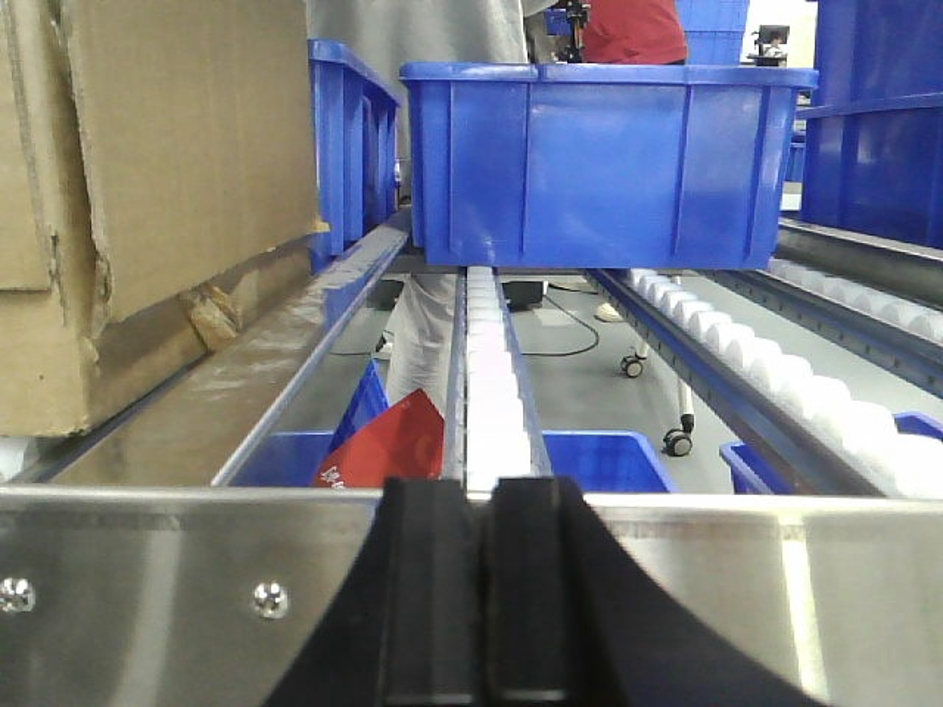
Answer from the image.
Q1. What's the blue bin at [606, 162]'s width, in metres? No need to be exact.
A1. approx. 0.17 m

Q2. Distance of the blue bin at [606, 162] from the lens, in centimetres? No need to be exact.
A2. approx. 64 cm

